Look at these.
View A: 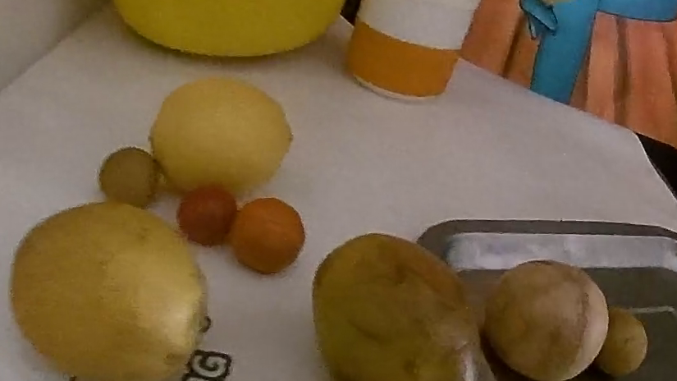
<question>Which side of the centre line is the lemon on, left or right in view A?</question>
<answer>Left.</answer>
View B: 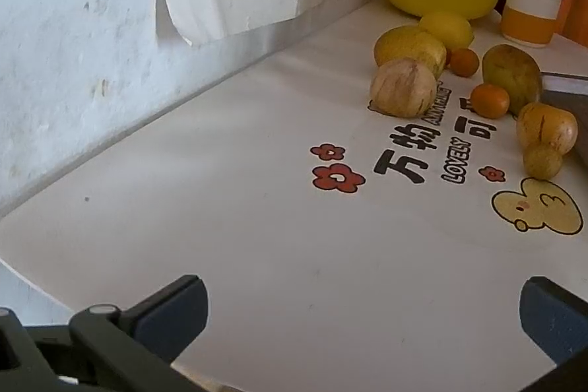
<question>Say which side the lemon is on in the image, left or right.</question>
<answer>Right.</answer>
